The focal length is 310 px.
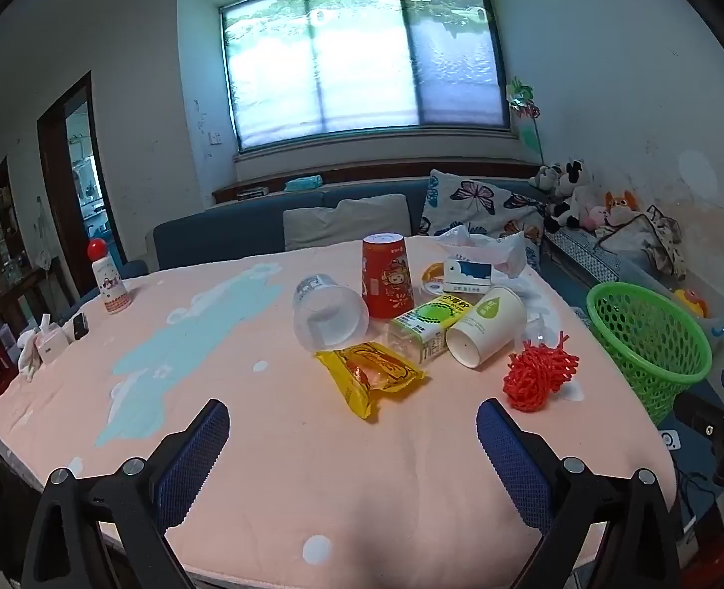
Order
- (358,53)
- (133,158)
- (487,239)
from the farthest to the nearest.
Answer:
1. (358,53)
2. (133,158)
3. (487,239)

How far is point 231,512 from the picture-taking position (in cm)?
19.3

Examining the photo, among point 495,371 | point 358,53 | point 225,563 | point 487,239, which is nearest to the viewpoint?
point 225,563

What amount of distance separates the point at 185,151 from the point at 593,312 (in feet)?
6.326

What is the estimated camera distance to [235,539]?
0.559 ft

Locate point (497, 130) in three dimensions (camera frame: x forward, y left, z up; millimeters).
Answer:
(1856, -995, 1211)

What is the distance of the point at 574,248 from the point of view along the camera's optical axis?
1095mm

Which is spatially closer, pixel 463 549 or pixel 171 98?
pixel 463 549

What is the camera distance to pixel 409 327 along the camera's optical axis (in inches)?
13.27

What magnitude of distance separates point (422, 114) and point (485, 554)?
7.617ft

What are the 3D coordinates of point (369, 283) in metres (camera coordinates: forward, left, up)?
(0.412, -0.010, 0.014)

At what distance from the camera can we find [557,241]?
3.994 feet

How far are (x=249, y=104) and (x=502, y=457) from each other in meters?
2.495

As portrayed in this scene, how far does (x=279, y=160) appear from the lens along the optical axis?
6.546 feet

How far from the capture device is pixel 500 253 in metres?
0.358

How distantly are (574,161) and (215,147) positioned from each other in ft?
6.828

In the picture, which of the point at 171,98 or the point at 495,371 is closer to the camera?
the point at 495,371

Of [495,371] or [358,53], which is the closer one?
[495,371]

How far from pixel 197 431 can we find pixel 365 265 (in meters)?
0.343

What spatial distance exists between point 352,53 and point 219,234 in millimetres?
1589

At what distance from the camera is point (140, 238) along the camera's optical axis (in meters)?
1.642

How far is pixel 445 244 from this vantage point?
0.405 m

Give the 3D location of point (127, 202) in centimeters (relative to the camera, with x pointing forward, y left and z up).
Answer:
(152.6, 153.8, 64.9)
